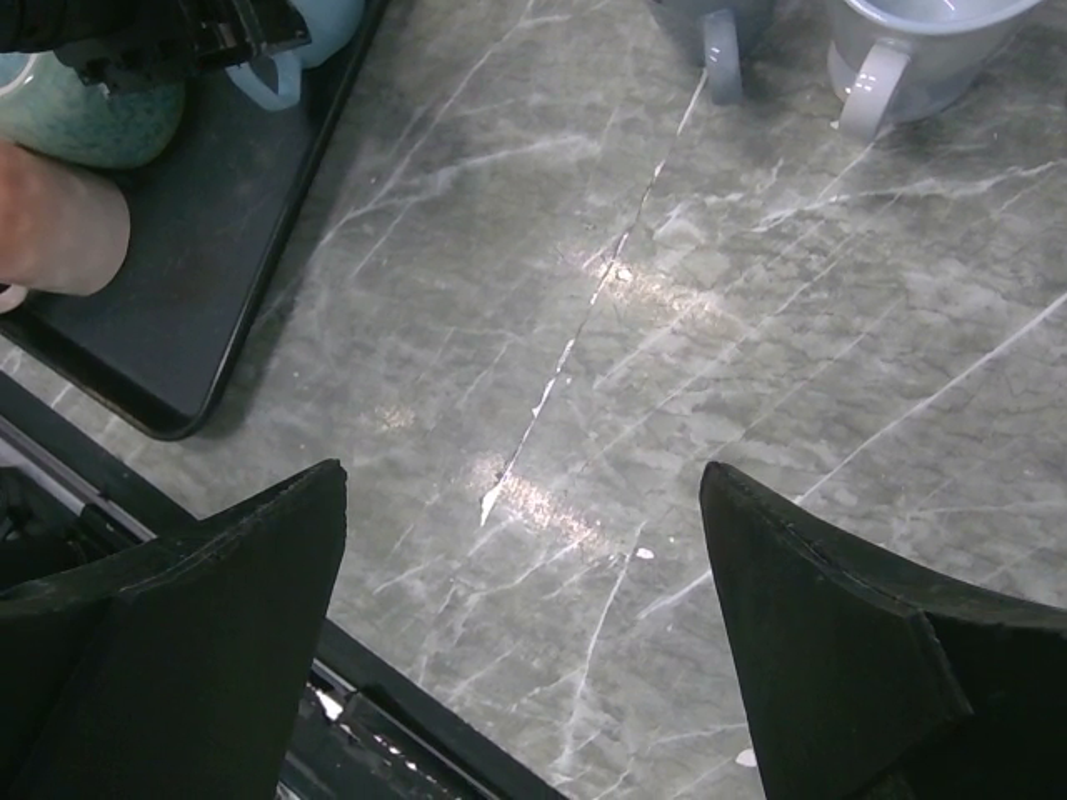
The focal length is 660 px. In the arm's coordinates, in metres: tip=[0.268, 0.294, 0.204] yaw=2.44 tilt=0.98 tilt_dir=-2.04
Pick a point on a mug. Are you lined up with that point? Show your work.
Mug: pixel (314, 24)
Spot straight below the gripper: (666, 457)
Gap right in the picture ≈ -0.192 m
Gap up in the picture ≈ 0.247 m
Picture right, in the arm's axes = (cos(yaw), sin(yaw)) = (cos(2.44), sin(2.44)) = (-0.764, 0.645)
Picture up, in the arm's axes = (-sin(yaw), cos(yaw)) = (-0.645, -0.764)
Move = gap right × picture right + gap up × picture up = -0.192 × (-0.764, 0.645) + 0.247 × (-0.645, -0.764) = (-0.013, -0.313) m
Goal = tip + move = (0.268, 0.294) + (-0.013, -0.313) = (0.255, -0.019) m
Distance to move = √((-0.013)² + (-0.313)²) = 0.313 m
Lined up (within 0.02 m)? 0.313 ≥ 0.02, so no
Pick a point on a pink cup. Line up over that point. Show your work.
Pink cup: pixel (59, 234)
Spot straight below the gripper: (666, 457)
Gap right in the picture ≈ -0.365 m
Gap up in the picture ≈ 0.136 m
Picture right, in the arm's axes = (cos(yaw), sin(yaw)) = (cos(2.44), sin(2.44)) = (-0.764, 0.645)
Picture up, in the arm's axes = (-sin(yaw), cos(yaw)) = (-0.645, -0.764)
Move = gap right × picture right + gap up × picture up = -0.365 × (-0.764, 0.645) + 0.136 × (-0.645, -0.764) = (0.191, -0.339) m
Goal = tip + move = (0.268, 0.294) + (0.191, -0.339) = (0.459, -0.045) m
Distance to move = √(0.191² + (-0.339)²) = 0.389 m
Lined up before the move (within 0.02 m)? 0.389 ≥ 0.02, so no
